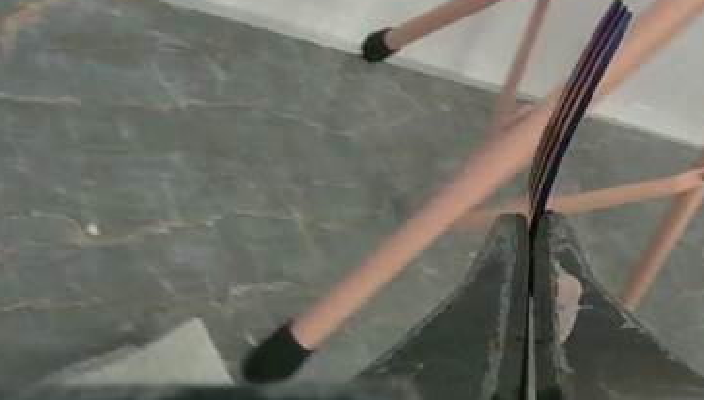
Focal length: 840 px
How far is pixel (x=672, y=325) from where the picture was taken, in centimetres?
Answer: 60.0
Is pixel (x=326, y=369) in excess of 19 centimeters from the lens? Write 1 for yes and 0 for no.
Answer: 1
Estimate the true distance between pixel (x=672, y=325) and pixel (x=192, y=311). (Unit: centimetres)
Answer: 37.5
Please identify which of pixel (x=503, y=317) and pixel (x=192, y=311) is nearest the camera.
Answer: pixel (x=503, y=317)
Estimate the camera's range to pixel (x=293, y=2). (Unit: centimetres)
Answer: 54.7
depth from camera for pixel (x=245, y=290)
(Unit: centimetres)
Answer: 40.3
Depth estimate for pixel (x=241, y=233), please. (Unit: centimetres)
Answer: 42.2
What's the as-the-crow-flies distance from pixel (x=503, y=317) to pixel (x=293, y=2), in centimetres?
Answer: 47.4
